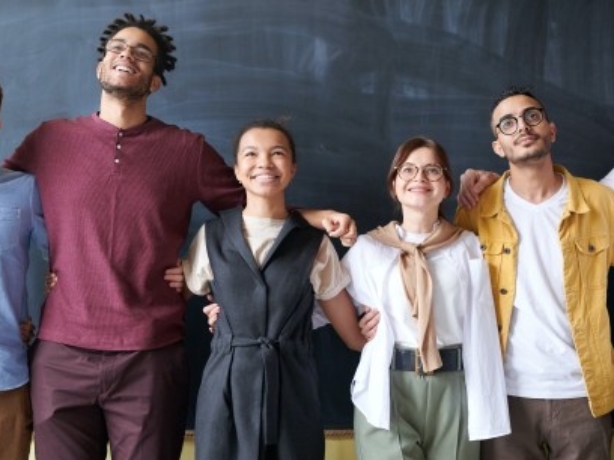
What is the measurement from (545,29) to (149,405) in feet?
6.75

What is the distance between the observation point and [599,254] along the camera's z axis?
7.88 feet

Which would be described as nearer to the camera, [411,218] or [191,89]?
[411,218]

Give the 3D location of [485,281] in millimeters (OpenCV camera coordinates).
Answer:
(566, 165, 2318)

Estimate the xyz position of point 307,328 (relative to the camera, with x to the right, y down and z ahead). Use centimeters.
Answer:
(0, 31, 235)

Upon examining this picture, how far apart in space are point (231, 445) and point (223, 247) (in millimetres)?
608

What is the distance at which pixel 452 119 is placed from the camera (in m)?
2.93

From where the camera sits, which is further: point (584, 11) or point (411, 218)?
point (584, 11)

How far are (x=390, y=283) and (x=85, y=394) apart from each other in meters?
1.02

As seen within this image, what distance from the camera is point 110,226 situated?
94.9 inches

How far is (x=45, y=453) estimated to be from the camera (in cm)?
238

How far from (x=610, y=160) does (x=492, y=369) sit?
1161 millimetres

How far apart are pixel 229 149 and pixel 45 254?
825 millimetres

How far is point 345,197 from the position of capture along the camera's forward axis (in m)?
2.95

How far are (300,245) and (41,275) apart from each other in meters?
1.21

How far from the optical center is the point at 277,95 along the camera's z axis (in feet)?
9.71

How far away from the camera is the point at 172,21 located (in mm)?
2986

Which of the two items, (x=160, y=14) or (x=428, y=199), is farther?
(x=160, y=14)

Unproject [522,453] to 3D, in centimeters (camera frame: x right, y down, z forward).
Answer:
(70, 73, 236)

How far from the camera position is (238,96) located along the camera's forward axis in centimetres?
297

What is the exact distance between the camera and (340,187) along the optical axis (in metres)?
2.95
